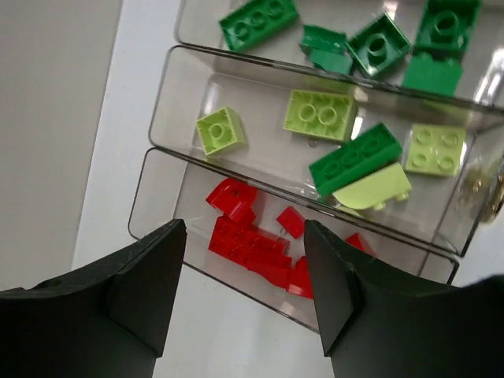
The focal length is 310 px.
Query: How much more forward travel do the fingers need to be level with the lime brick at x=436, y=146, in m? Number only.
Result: 0.070
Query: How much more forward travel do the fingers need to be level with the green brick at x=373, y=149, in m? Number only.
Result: 0.078
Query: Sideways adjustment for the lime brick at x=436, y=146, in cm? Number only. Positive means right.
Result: +12.7
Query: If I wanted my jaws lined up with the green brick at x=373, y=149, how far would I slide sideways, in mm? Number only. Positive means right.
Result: +90
